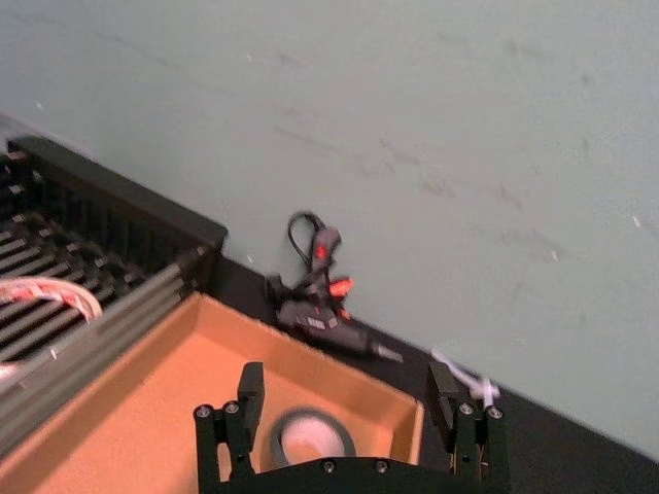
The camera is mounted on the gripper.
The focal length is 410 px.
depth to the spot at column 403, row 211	367 millimetres
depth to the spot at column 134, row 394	282 millimetres
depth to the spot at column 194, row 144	411 millimetres
